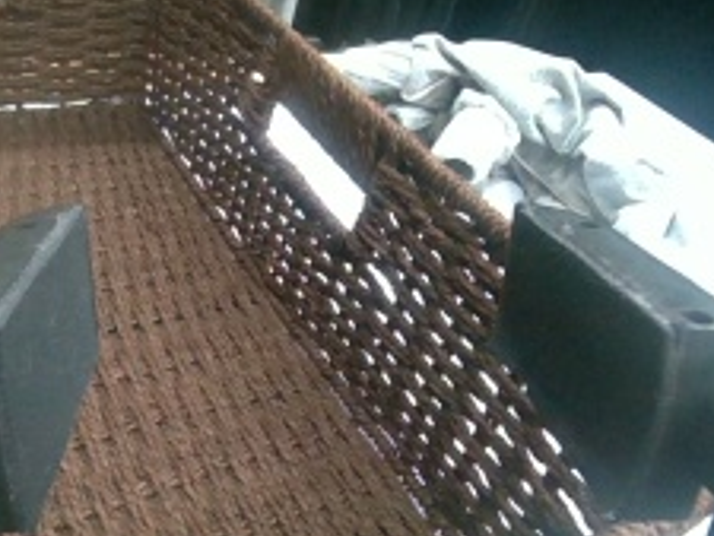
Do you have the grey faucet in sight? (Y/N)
N
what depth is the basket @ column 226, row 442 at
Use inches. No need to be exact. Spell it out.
Ten inches
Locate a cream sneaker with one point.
Can't see any cream sneaker
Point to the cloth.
column 515, row 115
